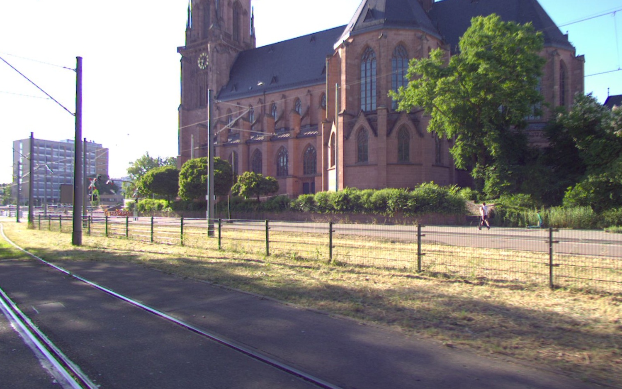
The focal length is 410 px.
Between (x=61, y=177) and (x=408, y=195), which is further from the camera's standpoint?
(x=61, y=177)

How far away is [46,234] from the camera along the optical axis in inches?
587

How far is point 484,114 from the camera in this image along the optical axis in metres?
31.9

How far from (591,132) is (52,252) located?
1362 inches

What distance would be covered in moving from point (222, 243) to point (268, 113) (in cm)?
5549

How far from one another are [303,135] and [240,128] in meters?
11.7

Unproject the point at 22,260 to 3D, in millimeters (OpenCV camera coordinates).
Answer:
(-5414, 1204, 8011)

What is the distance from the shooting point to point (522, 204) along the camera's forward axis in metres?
30.5

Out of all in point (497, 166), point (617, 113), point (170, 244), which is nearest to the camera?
point (170, 244)

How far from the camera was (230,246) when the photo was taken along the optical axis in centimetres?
1013

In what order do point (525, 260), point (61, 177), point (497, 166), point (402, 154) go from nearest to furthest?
point (525, 260), point (497, 166), point (402, 154), point (61, 177)

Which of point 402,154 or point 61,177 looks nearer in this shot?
point 402,154

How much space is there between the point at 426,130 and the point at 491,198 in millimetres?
12778

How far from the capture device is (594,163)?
29.6m

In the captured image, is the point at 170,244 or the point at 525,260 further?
the point at 170,244

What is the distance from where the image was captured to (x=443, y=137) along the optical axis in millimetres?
45885

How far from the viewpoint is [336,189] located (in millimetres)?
38209

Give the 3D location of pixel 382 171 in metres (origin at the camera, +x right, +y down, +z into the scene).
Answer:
(7.49, -2.37, 43.17)

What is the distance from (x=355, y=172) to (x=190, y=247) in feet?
118

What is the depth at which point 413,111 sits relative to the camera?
1753 inches

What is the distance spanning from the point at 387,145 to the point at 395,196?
35.1ft

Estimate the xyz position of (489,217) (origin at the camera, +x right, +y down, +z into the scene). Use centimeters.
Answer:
(1214, 152, 2753)

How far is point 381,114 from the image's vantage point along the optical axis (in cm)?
4329
